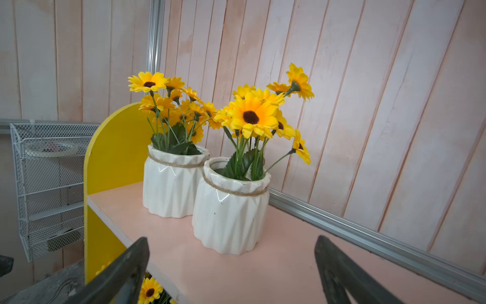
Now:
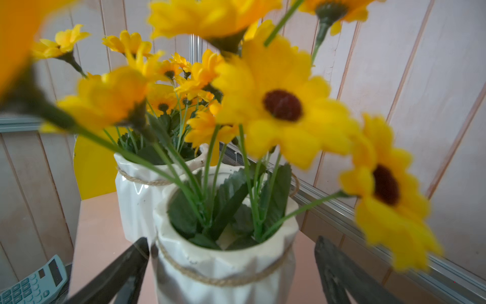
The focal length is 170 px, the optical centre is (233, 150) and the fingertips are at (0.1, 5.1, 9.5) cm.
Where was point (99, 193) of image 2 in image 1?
[106, 188]
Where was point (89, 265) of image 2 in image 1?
[134, 229]
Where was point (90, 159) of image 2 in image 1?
[100, 161]
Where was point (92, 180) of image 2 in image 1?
[101, 177]
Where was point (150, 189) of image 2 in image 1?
[182, 171]
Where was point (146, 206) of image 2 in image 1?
[180, 182]
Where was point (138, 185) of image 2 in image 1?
[174, 168]
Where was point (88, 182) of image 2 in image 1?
[97, 179]
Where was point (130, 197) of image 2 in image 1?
[166, 178]
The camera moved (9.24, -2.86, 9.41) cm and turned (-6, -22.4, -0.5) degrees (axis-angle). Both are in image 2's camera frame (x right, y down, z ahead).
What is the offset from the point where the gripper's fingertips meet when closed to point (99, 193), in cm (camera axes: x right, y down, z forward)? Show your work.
Match in image 1: (106, 188)
Lens distortion: small
Corrected for the turn = (106, 188) rotated by (6, 22.4, 0.5) degrees = (190, 164)
Parallax in x = 190 − 99 = 91 px
Pixels from centre = 190 − 233 = -43 px
Depth = (focal length × move right − pixels from centre × move ahead) ÷ parallax = (170 × 9.24 − (-43) × 9.41) ÷ 91 = (1570.8 − (-404.63)) ÷ 91 = 1975.43 ÷ 91 = 21.7 cm
Right of the camera ≈ -17.1 cm
Down from the camera ≈ 5.2 cm
Offset = (right, down, depth) − fingertips = (-17.1, 5.2, 21.7) − (0.1, 5.1, 9.5) = (-17.2, 0.1, 12.2) cm
Would closing now pinch that exact spot? no
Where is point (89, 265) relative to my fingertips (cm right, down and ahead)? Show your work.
Match in image 1: (134, 229)
Lens distortion: small
Corrected for the turn = (134, 229) rotated by (6, 22.4, 0.5) degrees = (211, 199)
Parallax in x = 211 − 89 = 122 px
Pixels from centre = 211 − 233 = -22 px
Depth = (focal length × move right − pixels from centre × move ahead) ÷ parallax = (170 × 9.24 − (-22) × 9.41) ÷ 122 = (1570.8 − (-207.02)) ÷ 122 = 1777.82 ÷ 122 = 14.6 cm
Right of the camera ≈ -12.3 cm
Down from the camera ≈ 9.3 cm
Offset = (right, down, depth) − fingertips = (-12.3, 9.3, 14.6) − (0.1, 5.1, 9.5) = (-12.4, 4.2, 5.1) cm
Would closing now pinch that exact spot? no
